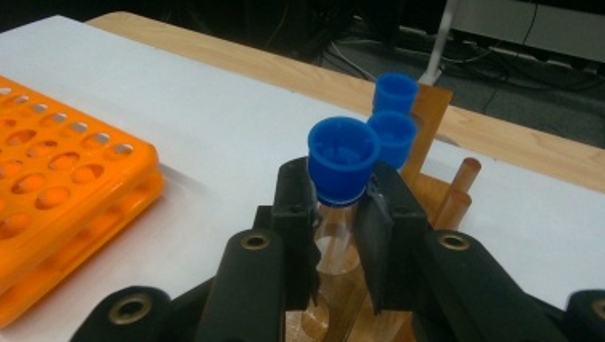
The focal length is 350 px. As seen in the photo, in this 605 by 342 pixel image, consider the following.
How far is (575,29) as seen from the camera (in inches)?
50.11

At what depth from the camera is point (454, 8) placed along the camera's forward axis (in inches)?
54.48

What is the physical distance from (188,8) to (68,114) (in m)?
1.381

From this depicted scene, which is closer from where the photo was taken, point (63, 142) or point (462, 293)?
point (462, 293)

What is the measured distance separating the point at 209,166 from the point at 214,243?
0.246 feet

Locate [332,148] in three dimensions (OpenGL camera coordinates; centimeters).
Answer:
(0.7, 0.5, -7.6)

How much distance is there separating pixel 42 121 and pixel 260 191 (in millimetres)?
161

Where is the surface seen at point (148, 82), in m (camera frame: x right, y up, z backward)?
(-0.165, 0.095, -0.371)

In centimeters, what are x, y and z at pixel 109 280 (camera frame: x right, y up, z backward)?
(-11.5, -6.5, -20.7)

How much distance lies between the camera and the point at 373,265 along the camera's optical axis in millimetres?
82

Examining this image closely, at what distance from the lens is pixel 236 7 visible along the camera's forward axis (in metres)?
1.446

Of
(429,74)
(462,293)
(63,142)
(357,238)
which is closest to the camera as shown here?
(462,293)

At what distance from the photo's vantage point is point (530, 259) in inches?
8.87

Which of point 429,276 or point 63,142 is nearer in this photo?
point 429,276

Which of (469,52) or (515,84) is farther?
(469,52)

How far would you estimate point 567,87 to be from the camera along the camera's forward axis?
5.272ft

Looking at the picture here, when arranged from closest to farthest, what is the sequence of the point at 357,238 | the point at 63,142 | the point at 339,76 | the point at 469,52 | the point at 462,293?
the point at 462,293 → the point at 357,238 → the point at 63,142 → the point at 339,76 → the point at 469,52

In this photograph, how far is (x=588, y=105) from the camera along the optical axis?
4.957 ft

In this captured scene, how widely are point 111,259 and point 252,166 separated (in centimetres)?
11.8

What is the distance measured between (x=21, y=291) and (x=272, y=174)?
167 millimetres

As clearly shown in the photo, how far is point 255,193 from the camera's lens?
0.261m

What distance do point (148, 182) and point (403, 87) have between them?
17.6 cm

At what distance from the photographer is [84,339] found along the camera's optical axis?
0.050 meters
